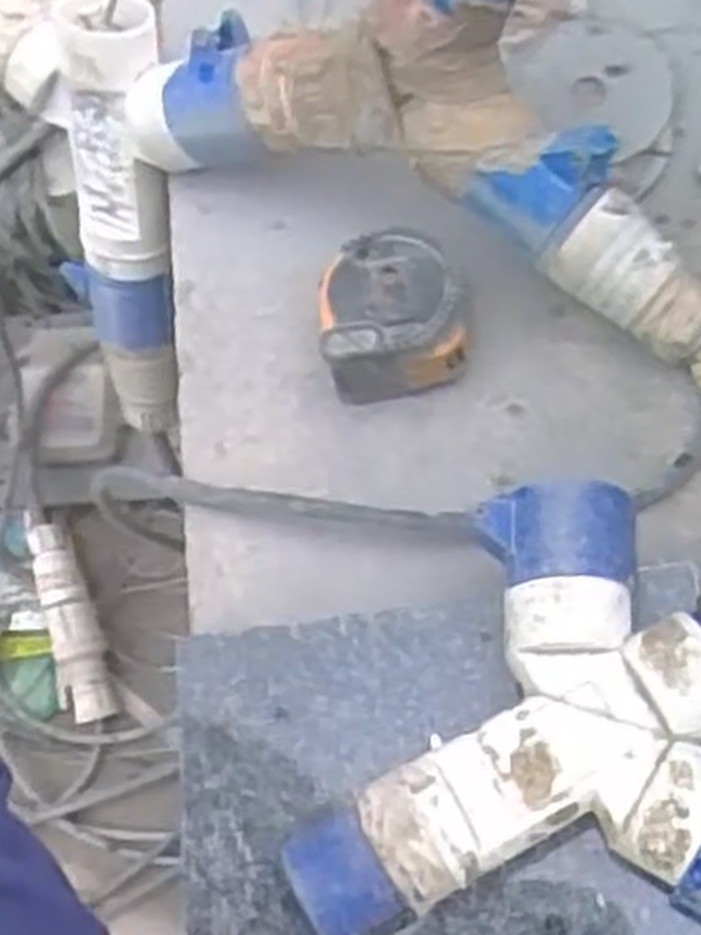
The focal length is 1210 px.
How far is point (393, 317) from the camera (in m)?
0.543
